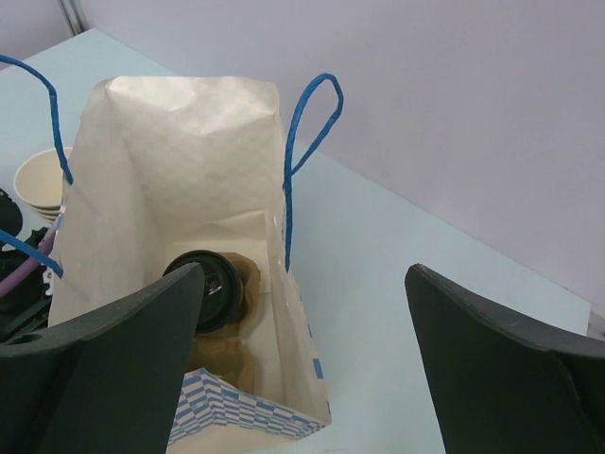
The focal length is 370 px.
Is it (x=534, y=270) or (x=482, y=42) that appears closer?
(x=482, y=42)

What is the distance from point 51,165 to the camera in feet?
1.49

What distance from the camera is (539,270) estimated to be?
1.936 ft

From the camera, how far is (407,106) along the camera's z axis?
20.53 inches

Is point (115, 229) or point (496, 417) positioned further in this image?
point (115, 229)

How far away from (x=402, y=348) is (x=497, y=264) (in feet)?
0.76

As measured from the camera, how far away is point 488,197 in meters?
0.55

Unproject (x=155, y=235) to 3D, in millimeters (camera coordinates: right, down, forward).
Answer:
(-190, 14, 472)

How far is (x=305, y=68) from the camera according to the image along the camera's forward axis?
57.3 cm

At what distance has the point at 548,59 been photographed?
39.3cm

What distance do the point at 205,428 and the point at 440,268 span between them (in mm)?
405

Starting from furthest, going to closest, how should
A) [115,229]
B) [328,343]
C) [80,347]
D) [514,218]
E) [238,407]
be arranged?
[514,218] → [328,343] → [115,229] → [238,407] → [80,347]

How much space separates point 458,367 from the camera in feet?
0.33

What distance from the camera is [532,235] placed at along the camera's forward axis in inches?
21.78

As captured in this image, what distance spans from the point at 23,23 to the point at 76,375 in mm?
939

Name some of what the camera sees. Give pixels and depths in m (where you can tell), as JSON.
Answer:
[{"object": "takeout coffee", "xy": [210, 286]}, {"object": "bag", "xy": [189, 142], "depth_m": 0.368}]

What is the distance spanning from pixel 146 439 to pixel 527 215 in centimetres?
57.7

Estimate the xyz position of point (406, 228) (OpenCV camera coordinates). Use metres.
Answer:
(0.169, 0.007, 0.613)
